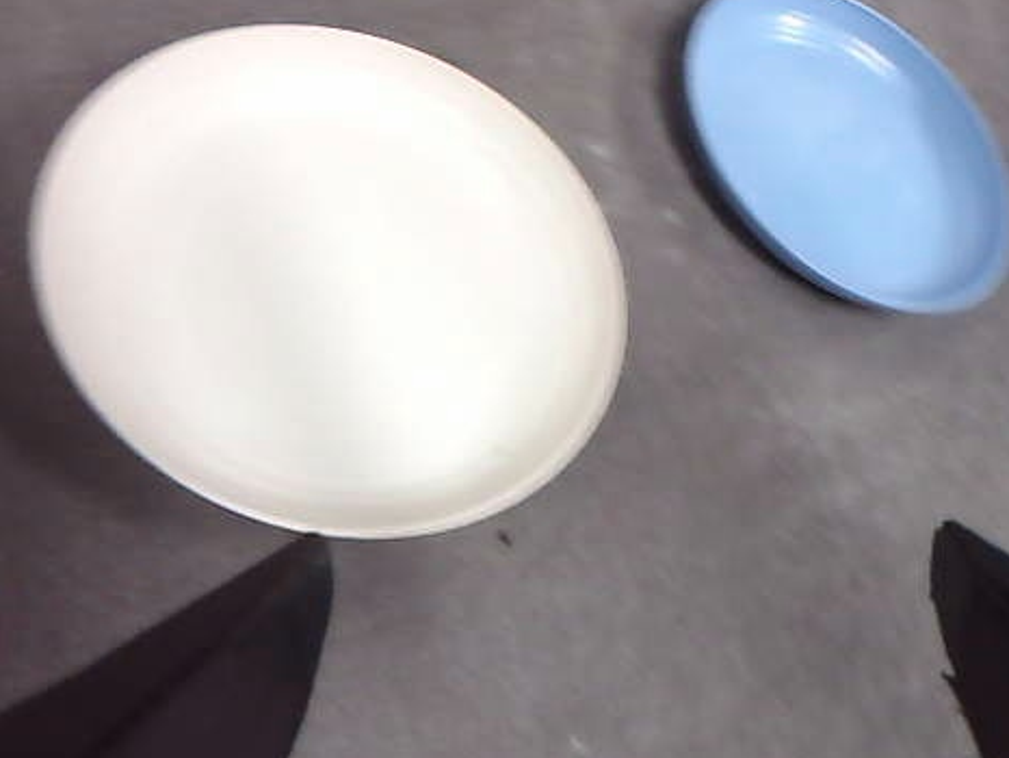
the white plate located at 328,276 width	206 mm.
the blue plate located at 847,146 distance from lens	537 mm.
camera depth of the white plate located at 328,276	370 mm.
